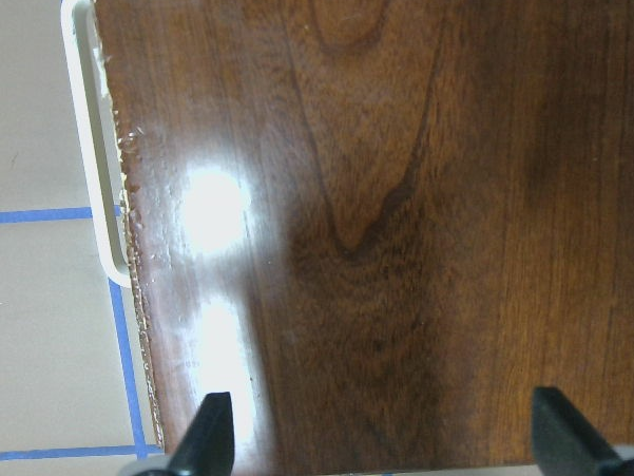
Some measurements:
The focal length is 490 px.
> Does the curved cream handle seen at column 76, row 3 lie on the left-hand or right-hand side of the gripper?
left
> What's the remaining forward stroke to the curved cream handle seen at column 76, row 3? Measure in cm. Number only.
11.2
